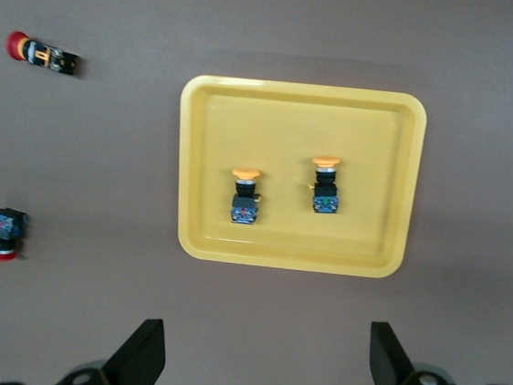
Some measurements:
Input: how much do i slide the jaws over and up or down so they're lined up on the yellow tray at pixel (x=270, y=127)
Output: That's 2.0 centimeters left and 12.7 centimeters up.
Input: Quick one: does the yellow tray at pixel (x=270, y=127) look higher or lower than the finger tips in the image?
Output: The yellow tray at pixel (x=270, y=127) is higher in the image.
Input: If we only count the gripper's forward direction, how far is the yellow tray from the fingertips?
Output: Roughly 36.4 centimeters ahead of the tips.
